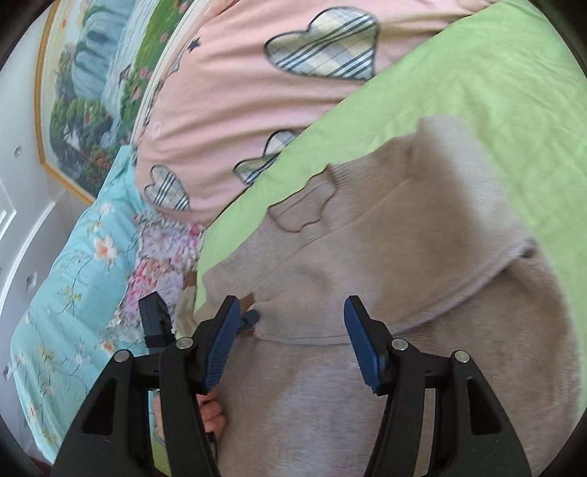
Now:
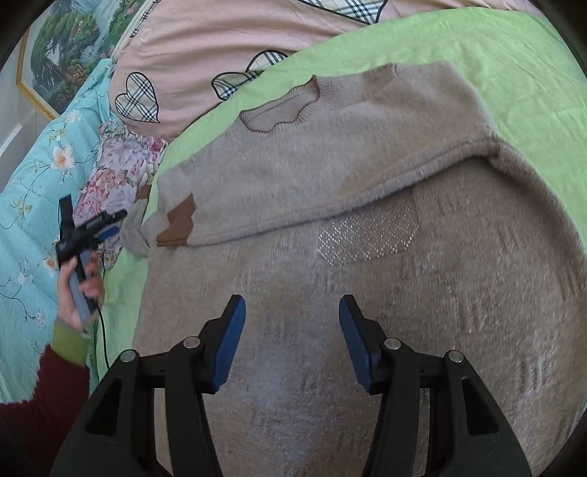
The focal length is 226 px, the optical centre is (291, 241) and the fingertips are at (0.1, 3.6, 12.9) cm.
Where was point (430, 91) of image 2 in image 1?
[446, 176]
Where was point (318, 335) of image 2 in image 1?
[356, 430]
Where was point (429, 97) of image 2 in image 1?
[447, 186]
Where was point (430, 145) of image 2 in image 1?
[456, 271]
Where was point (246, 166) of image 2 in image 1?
[283, 269]
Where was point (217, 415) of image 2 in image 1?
out of view
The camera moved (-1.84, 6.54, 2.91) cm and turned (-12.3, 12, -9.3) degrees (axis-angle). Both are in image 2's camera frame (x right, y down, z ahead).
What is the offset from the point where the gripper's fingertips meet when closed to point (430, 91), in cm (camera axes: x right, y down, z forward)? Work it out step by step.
Same point in image 1: (446, 176)
Lens distortion: too large to triangulate
Estimated depth ≈ 14.8 cm
Right of the camera ≈ 13.2 cm
Down from the camera ≈ -14.3 cm
From the fingertips = (right, down, depth) − fingertips = (13.2, -14.3, 14.8) − (0.1, 3.6, 12.9) = (13.1, -17.9, 1.9) cm
If I closed now, would that point be between the fingertips? no
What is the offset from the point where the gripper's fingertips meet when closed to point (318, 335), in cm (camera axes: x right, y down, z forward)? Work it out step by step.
Same point in image 1: (356, 430)
Lens distortion: too large to triangulate
Estimated depth ≈ 13.6 cm
Right of the camera ≈ 1.7 cm
Down from the camera ≈ 6.1 cm
From the fingertips = (right, down, depth) − fingertips = (1.7, 6.1, 13.6) − (0.1, 3.6, 12.9) = (1.6, 2.5, 0.7) cm
If I closed now, would that point be between the fingertips? no
